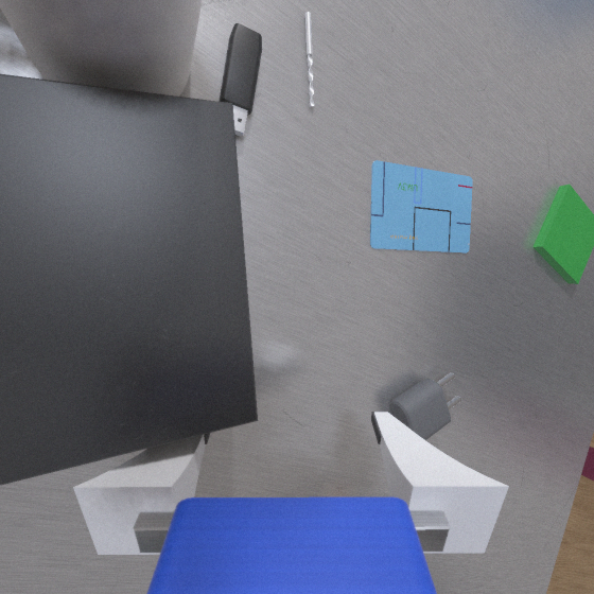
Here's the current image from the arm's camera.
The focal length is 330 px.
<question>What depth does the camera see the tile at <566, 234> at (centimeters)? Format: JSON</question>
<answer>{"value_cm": 27.4}</answer>
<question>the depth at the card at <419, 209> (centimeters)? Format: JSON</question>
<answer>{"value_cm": 22.0}</answer>
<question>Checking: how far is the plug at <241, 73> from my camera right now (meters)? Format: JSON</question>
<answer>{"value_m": 0.163}</answer>
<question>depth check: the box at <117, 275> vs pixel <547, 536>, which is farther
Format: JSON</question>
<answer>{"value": "pixel <547, 536>"}</answer>
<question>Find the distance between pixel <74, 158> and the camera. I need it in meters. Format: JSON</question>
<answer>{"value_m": 0.104}</answer>
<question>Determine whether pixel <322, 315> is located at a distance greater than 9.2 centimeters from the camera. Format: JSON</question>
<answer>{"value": true}</answer>
